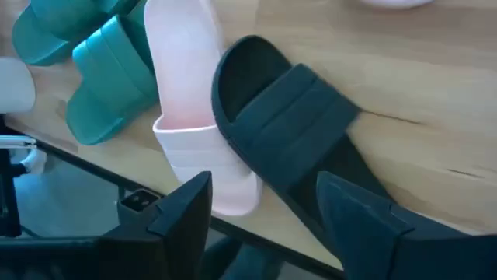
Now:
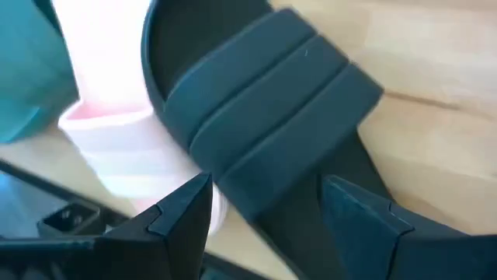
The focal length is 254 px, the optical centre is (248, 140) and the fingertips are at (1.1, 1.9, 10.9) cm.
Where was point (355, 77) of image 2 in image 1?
[343, 103]
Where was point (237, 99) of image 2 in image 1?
[273, 122]
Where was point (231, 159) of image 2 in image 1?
[271, 159]
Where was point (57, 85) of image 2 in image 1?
[139, 103]
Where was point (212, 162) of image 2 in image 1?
[260, 161]
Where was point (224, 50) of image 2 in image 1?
[266, 93]
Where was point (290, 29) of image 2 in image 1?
[303, 77]
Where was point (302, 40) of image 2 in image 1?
[310, 83]
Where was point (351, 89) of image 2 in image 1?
[340, 110]
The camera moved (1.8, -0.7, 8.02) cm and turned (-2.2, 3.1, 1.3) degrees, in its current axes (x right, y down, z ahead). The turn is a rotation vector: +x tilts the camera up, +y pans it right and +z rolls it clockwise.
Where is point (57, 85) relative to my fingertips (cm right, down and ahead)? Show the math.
Same point in image 1: (139, 103)
Lens distortion: small
With the camera's turn undone = (139, 103) rotated by (2.2, -3.1, -1.3) degrees = (121, 95)
Parallax in x = 121 - 57 = 64 px
Pixels from centre = 121 - 248 = -127 px
Depth = (focal length * move right - pixels from centre * move ahead) / parallax = (254 * 1.8 - (-127) * 8.02) / 64 = (457.2 - (-1018.54)) / 64 = 1475.74 / 64 = 23.1 cm
Right of the camera ~ -17.6 cm
Down from the camera ~ -5.0 cm
From the fingertips = (right, down, depth) - fingertips = (-17.6, -5.0, 23.1) - (1.1, 1.9, 10.9) = (-18.7, -6.9, 12.2) cm
Between the fingers? no
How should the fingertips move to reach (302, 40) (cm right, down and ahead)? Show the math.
Same point in image 1: (310, 83)
Lens distortion: small
With the camera's turn undone = (310, 83) rotated by (2.2, -3.1, -1.3) degrees = (295, 72)
Parallax in y = 72 - 40 = 32 px
Pixels from centre = 72 - 140 = -68 px
Depth = (focal length * move down - pixels from centre * move ahead) / parallax = (254 * (-0.7) - (-68) * 8.02) / 32 = (-177.8 - (-545.36)) / 32 = 367.56 / 32 = 11.5 cm
Right of the camera = (x - centre x) * depth / focal length = (302 - 248) * 11.5 / 254 = 2.4 cm
Down from the camera = (y - centre y) * depth / focal length = (40 - 140) * 11.5 / 254 = -4.5 cm
From the fingertips = (right, down, depth) - fingertips = (2.4, -4.5, 11.5) - (1.1, 1.9, 10.9) = (1.3, -6.4, 0.6) cm
Between the fingers? no
